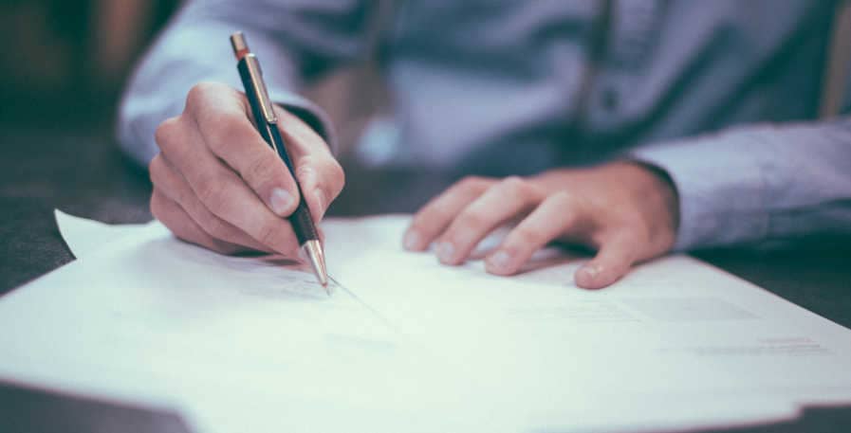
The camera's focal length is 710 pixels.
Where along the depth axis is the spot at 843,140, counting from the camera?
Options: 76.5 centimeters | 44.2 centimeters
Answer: 44.2 centimeters
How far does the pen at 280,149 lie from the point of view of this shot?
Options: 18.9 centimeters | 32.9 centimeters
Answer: 32.9 centimeters
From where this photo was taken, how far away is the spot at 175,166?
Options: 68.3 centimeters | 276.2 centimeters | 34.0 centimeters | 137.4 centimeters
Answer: 34.0 centimeters
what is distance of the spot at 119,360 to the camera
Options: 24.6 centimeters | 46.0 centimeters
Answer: 24.6 centimeters
